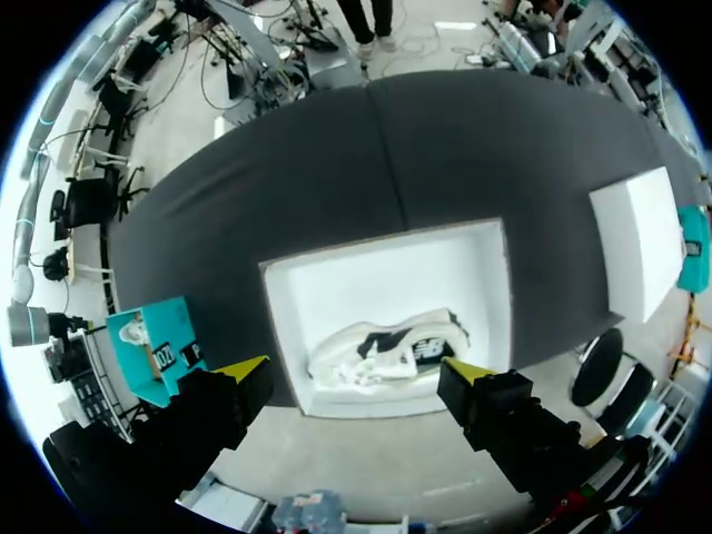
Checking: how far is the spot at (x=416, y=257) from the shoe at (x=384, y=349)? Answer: 7 inches
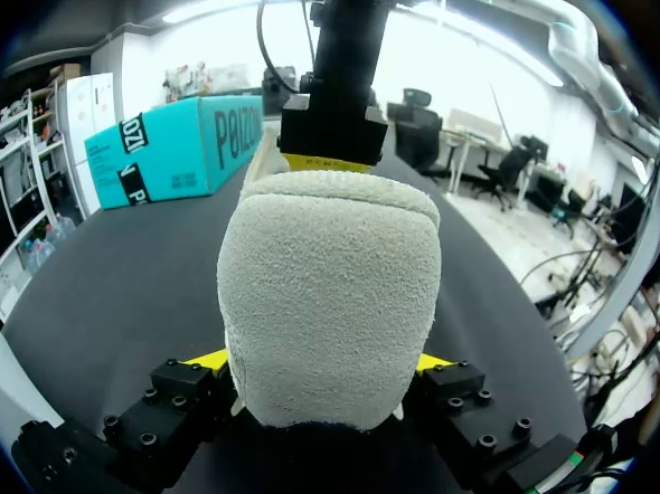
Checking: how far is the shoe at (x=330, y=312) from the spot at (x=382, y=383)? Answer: 1 inch
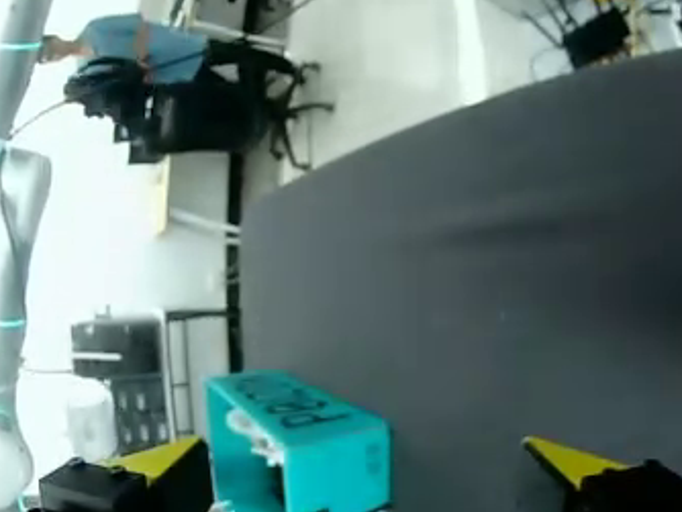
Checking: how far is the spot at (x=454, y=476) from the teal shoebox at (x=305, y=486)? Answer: 7 inches
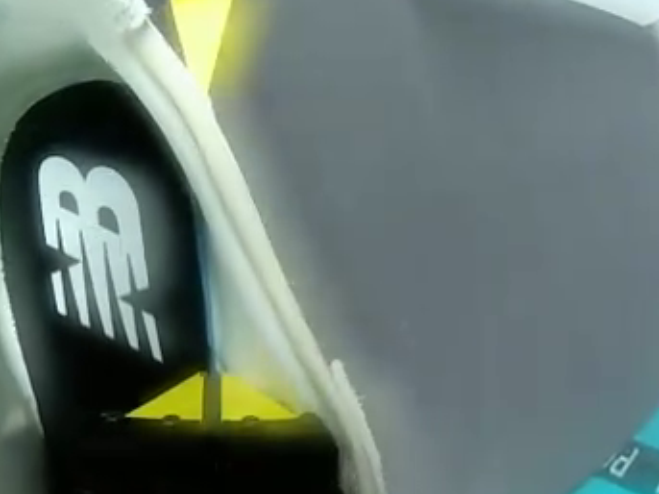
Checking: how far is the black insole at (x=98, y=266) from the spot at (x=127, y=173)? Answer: 1 inch
